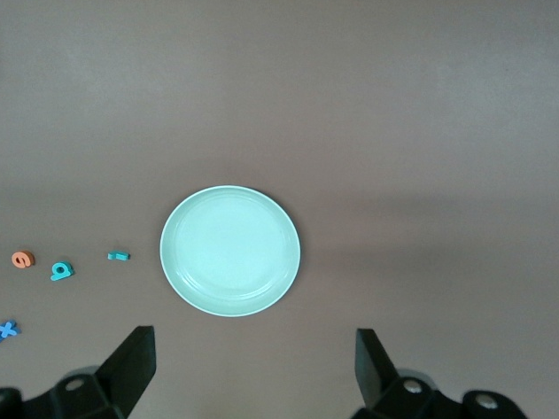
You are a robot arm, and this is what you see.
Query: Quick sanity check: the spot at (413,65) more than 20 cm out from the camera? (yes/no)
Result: yes
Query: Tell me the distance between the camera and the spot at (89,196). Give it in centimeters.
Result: 49.1
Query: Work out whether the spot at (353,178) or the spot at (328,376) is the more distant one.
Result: spot at (328,376)
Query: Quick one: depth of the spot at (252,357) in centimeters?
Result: 55.4
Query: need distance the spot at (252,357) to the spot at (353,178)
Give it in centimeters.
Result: 32.9
